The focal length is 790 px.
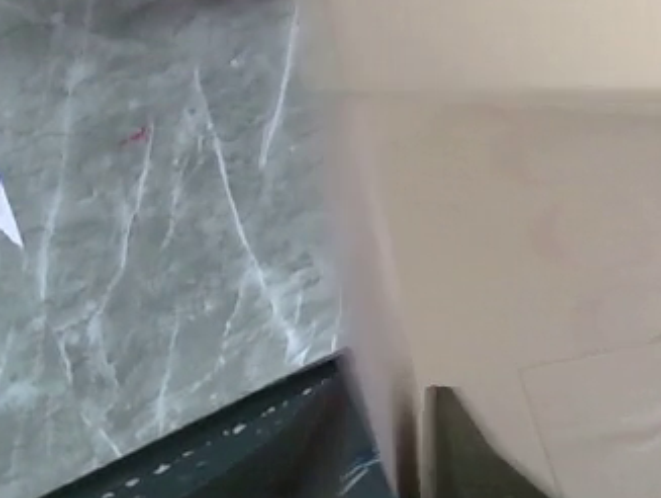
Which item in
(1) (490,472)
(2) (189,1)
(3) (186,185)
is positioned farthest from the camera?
(3) (186,185)

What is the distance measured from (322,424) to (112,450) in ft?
0.802

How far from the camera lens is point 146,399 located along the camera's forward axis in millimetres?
337

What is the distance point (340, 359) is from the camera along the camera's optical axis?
1.298 feet

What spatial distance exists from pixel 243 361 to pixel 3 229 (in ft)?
0.393

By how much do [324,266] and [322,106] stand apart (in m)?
0.074

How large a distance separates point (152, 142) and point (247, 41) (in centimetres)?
5.3

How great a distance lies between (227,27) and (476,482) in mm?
246

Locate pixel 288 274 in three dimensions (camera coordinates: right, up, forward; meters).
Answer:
(-0.018, -0.012, 0.358)

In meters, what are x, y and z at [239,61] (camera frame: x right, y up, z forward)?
(-0.034, 0.071, 0.312)

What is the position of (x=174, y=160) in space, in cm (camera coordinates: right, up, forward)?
(-5.8, 3.3, 31.0)

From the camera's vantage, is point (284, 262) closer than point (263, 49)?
No

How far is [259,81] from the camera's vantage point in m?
0.319

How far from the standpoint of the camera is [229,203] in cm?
32.9

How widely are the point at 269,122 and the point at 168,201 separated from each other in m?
0.052

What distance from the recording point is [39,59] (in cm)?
27.2

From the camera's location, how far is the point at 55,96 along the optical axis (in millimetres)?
278

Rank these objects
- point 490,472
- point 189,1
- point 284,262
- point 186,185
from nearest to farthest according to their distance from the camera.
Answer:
point 490,472, point 189,1, point 186,185, point 284,262

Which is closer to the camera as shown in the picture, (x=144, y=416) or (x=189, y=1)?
(x=189, y=1)

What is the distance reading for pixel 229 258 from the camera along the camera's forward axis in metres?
0.338

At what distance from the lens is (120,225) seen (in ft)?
1.003

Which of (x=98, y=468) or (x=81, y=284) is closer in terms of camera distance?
(x=81, y=284)

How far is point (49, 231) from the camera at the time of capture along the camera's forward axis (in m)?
0.291
